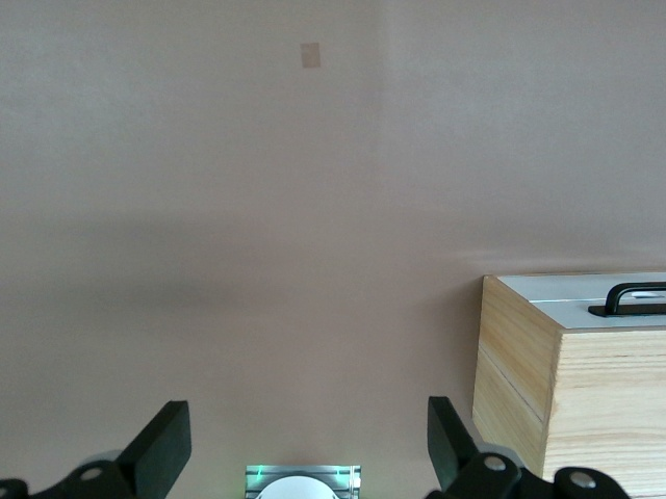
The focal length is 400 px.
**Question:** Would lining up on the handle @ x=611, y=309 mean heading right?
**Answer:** Yes.

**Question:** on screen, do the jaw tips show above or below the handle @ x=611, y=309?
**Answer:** Below.

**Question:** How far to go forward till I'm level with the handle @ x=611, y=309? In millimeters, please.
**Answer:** Roughly 285 millimeters.

